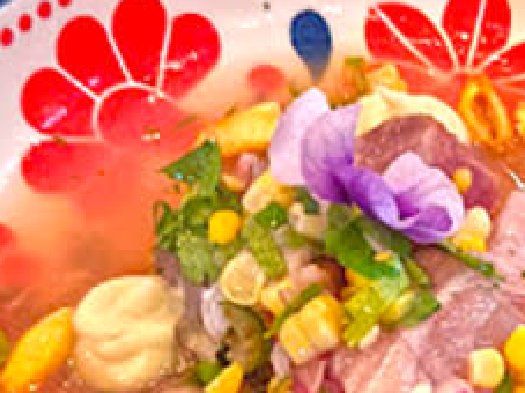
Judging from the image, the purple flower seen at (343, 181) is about 3.8 centimeters long.
